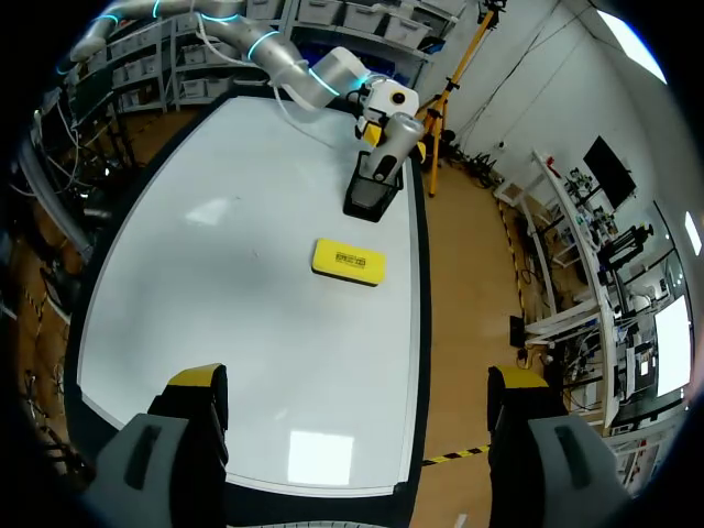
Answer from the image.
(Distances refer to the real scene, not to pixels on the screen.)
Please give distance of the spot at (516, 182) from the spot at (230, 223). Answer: Just about 3343 millimetres.
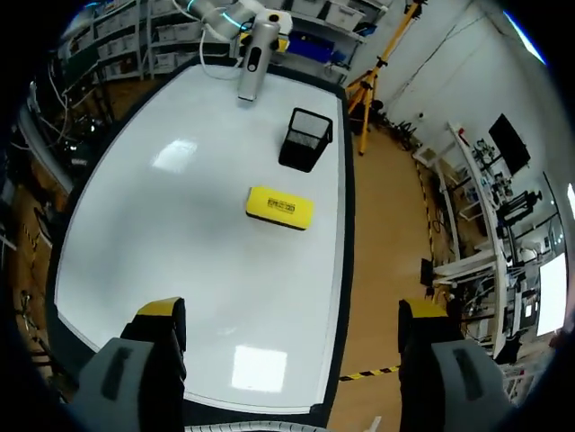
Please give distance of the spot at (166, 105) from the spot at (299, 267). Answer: Just about 529 millimetres.
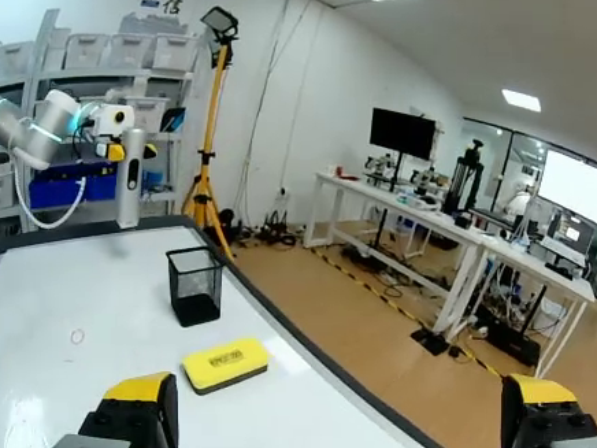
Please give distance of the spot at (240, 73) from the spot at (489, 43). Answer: Just about 2698 millimetres.
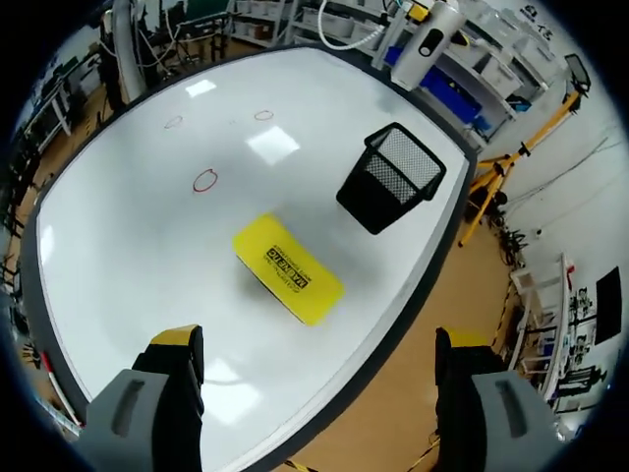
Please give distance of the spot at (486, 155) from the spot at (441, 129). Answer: Just about 1681 millimetres.
